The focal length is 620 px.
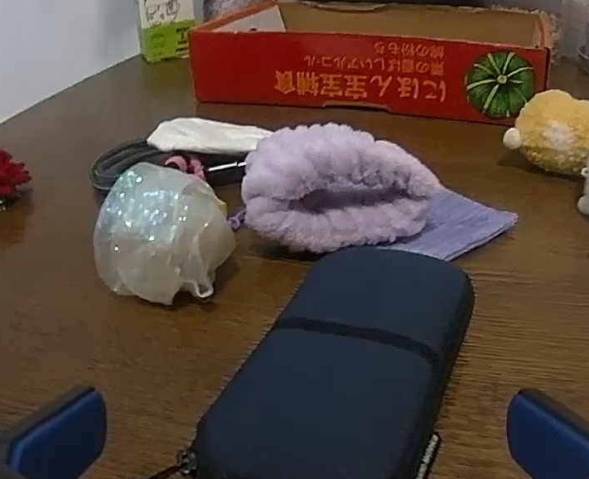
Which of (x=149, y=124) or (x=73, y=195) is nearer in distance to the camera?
(x=73, y=195)

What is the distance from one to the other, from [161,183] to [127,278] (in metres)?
0.05

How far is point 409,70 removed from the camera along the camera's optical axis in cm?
50.7

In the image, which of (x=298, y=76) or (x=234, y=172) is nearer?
(x=234, y=172)

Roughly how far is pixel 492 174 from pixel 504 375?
208 mm

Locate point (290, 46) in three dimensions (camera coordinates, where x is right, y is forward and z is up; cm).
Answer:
(-0.4, 53.2, 17.2)

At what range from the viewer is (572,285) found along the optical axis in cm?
29.2

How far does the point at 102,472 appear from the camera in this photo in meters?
0.20

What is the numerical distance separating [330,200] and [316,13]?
19.36 inches

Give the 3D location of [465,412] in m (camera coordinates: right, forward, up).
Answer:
(0.065, 0.222, -0.066)

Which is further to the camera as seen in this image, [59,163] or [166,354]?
[59,163]

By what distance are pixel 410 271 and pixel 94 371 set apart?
14.3cm

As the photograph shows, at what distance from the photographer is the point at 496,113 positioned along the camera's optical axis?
0.50 m

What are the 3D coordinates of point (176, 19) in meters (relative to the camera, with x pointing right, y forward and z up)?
(-0.158, 0.777, 0.293)

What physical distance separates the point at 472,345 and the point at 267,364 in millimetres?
96

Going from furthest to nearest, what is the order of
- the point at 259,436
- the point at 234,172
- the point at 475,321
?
the point at 234,172 → the point at 475,321 → the point at 259,436

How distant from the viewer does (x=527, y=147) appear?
39.9 centimetres

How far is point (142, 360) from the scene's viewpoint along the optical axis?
0.26 metres

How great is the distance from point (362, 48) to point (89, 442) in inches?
17.85

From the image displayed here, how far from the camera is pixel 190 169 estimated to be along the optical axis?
0.40 m

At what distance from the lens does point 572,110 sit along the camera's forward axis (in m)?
0.39

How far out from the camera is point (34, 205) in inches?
16.11

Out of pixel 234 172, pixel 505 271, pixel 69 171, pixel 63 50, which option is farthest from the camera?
pixel 63 50
